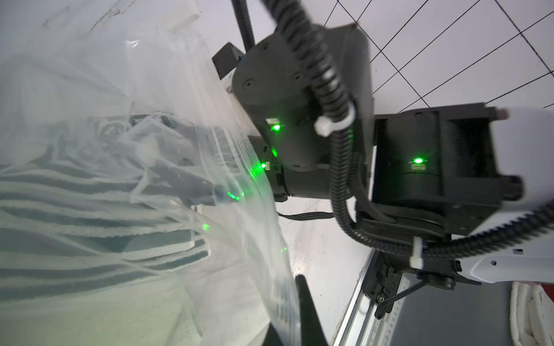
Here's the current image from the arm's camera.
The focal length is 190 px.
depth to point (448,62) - 15.2 inches.
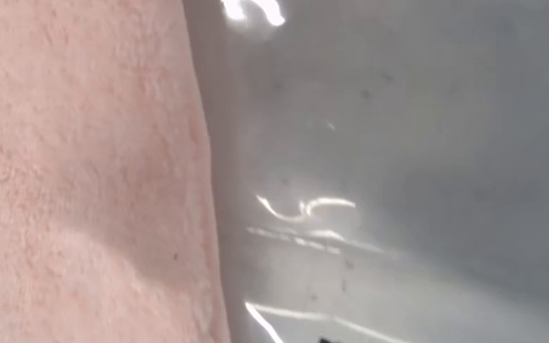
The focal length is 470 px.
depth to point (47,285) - 5.3 inches.
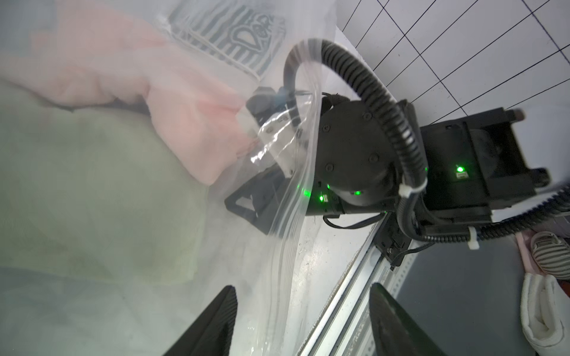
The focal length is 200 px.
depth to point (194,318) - 9.9 inches.
